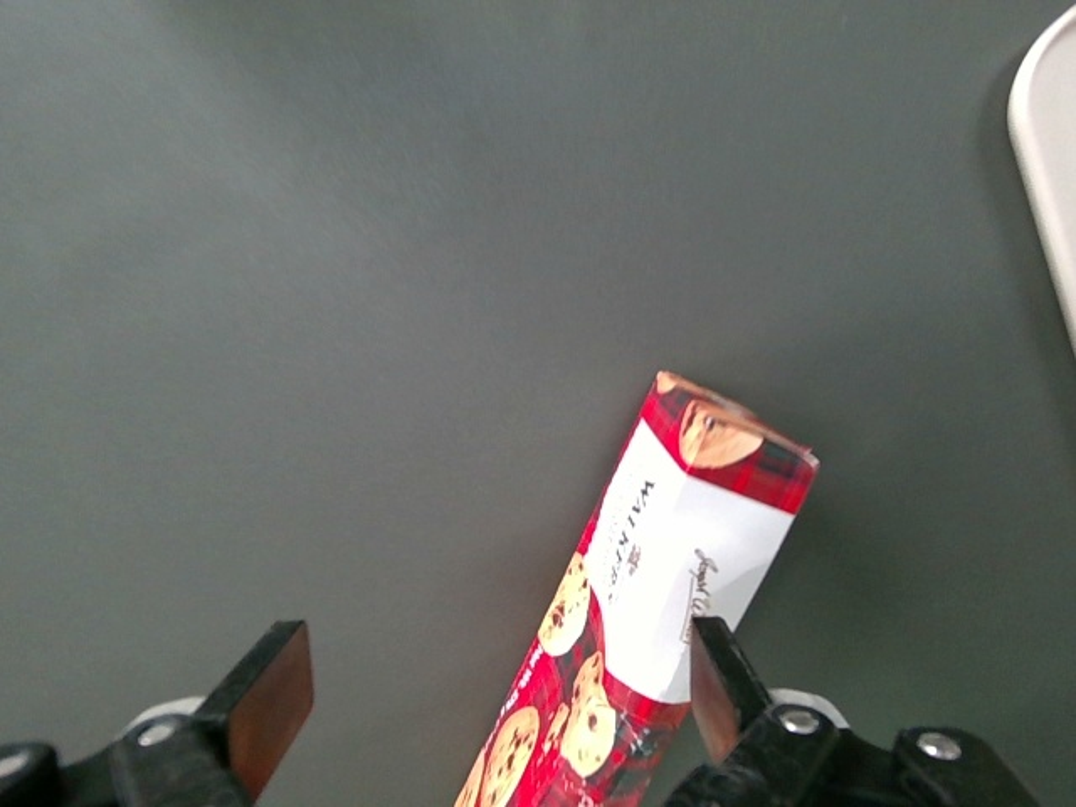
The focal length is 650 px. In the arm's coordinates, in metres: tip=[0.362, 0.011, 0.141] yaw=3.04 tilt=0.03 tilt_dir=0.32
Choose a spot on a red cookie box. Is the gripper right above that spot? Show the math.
Red cookie box: at (648, 639)
Spot straight below the gripper: (523, 476)
Error right in the picture ≈ 0.045 m
Error up in the picture ≈ -0.032 m
Picture right, in the arm's axes = (cos(yaw), sin(yaw)) = (cos(3.04), sin(3.04)) = (-0.995, 0.101)
Picture up, in the arm's axes = (-sin(yaw), cos(yaw)) = (-0.101, -0.995)
Move = error right · picture right + error up · picture up = 0.045 · (-0.995, 0.101) + (-0.032) · (-0.101, -0.995) = (-0.042, 0.036) m
New position = tip + move = (0.362, 0.011) + (-0.042, 0.036) = (0.320, 0.047) m
Length of the move = √((-0.042)² + 0.036²) = 0.055 m
Lined up (within 0.02 m)? 0.055 ≥ 0.02, so no
